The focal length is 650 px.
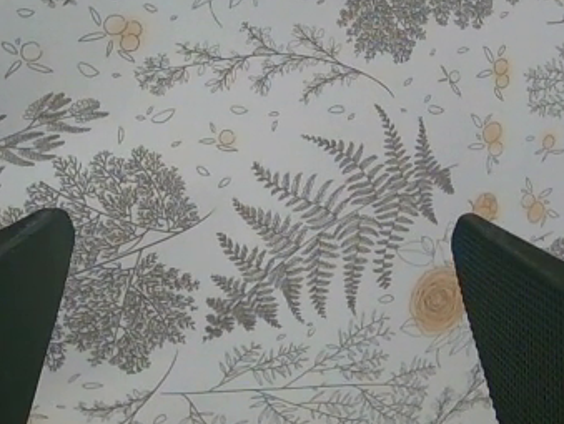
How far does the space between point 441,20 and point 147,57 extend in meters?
0.16

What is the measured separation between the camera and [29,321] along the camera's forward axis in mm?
127

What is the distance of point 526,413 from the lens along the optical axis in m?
0.11

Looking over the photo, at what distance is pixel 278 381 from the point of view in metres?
0.35

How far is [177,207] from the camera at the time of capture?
0.993 feet

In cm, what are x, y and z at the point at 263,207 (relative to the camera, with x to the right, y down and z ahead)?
(-0.9, -0.3, 32.0)

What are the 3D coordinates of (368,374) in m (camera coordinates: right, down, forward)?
(0.047, 0.088, 0.368)

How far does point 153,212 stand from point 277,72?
8.7cm

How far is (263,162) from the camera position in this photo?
31.5 centimetres

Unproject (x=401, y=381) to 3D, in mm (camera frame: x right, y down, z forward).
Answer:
(67, 94, 379)

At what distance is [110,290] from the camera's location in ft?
0.98

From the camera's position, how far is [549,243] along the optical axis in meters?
0.40

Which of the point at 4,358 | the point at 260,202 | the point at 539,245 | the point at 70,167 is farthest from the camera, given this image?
the point at 539,245

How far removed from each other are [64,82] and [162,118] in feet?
0.15

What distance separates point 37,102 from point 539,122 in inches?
10.81

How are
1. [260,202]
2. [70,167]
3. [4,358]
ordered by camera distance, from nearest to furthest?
[4,358], [70,167], [260,202]

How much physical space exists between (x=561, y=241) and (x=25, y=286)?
0.35 metres

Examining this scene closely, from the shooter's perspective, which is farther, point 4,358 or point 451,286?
point 451,286

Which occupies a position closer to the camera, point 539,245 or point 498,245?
point 498,245

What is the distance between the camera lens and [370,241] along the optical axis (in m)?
0.35

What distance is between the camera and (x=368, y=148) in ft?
1.10

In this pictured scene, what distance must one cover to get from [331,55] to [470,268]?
0.20 m

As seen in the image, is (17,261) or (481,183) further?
(481,183)
